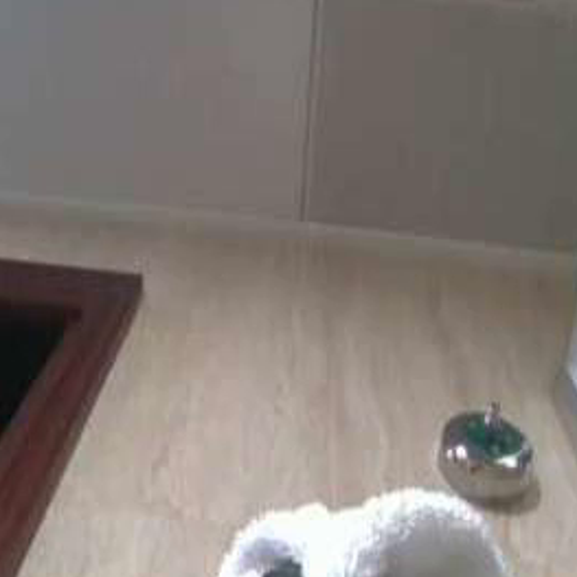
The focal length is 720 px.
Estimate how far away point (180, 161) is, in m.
1.10
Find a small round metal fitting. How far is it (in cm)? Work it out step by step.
Location: (483, 455)
Endpoints: (439, 454), (534, 454)
Apparent size = 534 − 439 = 95 px
Physical size ≈ 8.8 cm
Distance = focal length × physical size / apparent size = 720 × 8.8 / 95 = 66.7 cm
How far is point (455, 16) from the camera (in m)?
1.02
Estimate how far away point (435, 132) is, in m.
1.07
